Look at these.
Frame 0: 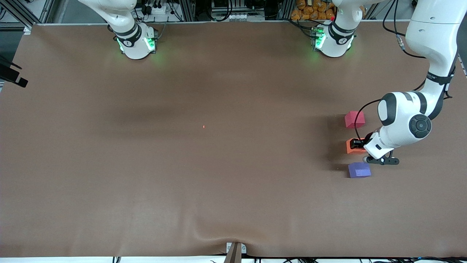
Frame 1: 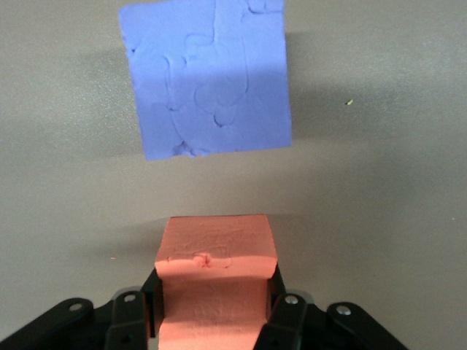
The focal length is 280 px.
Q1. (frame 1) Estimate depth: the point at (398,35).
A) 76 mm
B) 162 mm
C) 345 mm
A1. B) 162 mm

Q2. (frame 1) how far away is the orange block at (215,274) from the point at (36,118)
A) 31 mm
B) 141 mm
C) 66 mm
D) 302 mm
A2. B) 141 mm

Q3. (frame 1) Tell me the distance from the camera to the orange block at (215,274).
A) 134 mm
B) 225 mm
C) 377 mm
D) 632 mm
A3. A) 134 mm

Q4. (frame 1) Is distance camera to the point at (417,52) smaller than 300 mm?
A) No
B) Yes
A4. B) Yes

